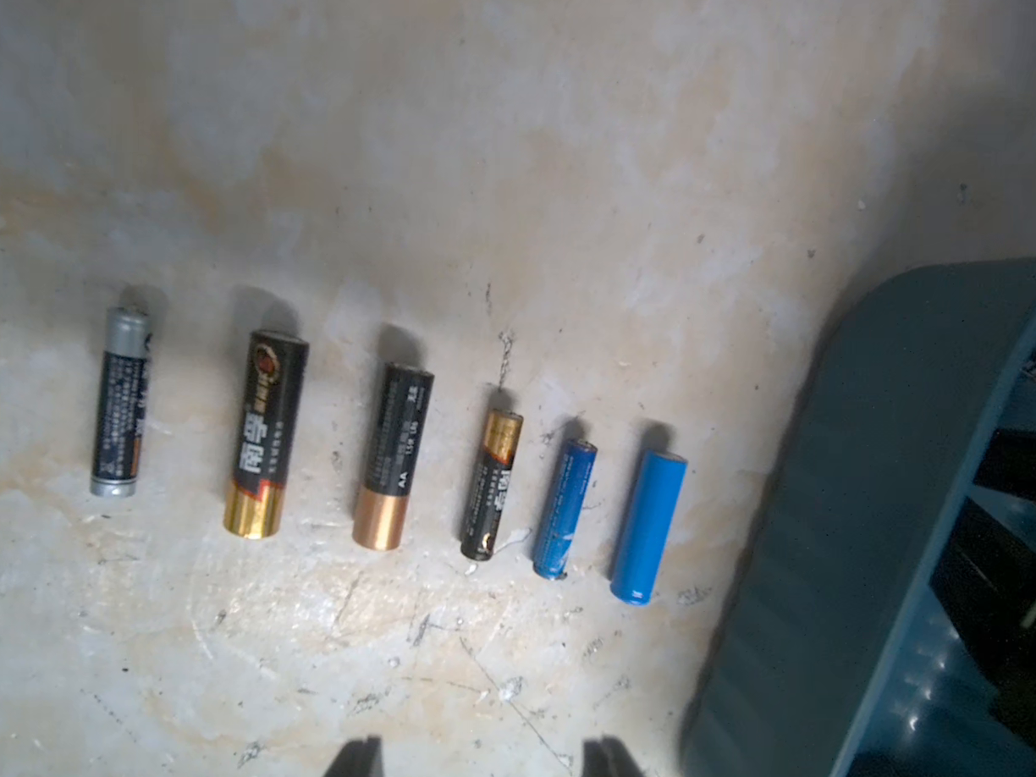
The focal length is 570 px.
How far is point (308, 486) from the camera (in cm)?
16.0
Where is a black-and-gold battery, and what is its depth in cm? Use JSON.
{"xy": [277, 366], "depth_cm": 13.6}
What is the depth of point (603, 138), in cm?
15.9
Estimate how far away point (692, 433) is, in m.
0.195
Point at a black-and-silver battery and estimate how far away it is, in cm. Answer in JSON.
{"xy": [124, 373], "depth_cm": 13.1}
